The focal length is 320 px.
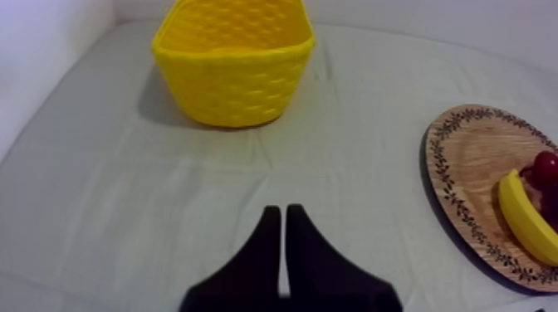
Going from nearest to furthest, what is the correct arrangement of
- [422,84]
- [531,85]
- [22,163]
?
[22,163]
[422,84]
[531,85]

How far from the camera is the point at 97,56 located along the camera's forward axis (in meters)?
0.54

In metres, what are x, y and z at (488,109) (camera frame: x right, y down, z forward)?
(0.357, -0.082, 0.457)

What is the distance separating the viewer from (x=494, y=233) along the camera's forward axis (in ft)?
1.00

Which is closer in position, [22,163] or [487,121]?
[22,163]

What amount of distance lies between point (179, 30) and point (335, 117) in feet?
0.85

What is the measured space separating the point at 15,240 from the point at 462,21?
0.90 m

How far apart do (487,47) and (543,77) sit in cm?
18.8

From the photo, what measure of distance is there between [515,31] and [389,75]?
43.1 cm

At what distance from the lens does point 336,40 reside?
610 millimetres

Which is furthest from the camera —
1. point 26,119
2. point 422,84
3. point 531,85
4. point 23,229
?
point 531,85

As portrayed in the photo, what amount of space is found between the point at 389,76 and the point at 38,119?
23.68 inches

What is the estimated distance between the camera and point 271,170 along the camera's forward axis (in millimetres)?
370

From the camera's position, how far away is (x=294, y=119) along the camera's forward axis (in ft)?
1.43

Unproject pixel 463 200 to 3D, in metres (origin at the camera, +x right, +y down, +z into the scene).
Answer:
(0.221, 0.050, 0.335)

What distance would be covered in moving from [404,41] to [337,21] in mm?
154

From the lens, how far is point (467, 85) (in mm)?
529

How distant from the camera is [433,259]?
0.29 meters

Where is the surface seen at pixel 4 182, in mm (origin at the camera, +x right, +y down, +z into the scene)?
(-386, 35, 328)

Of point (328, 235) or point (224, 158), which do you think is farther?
point (224, 158)

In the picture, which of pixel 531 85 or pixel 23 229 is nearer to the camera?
pixel 23 229

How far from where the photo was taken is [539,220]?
0.900 feet

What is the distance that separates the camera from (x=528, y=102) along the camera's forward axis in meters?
0.51
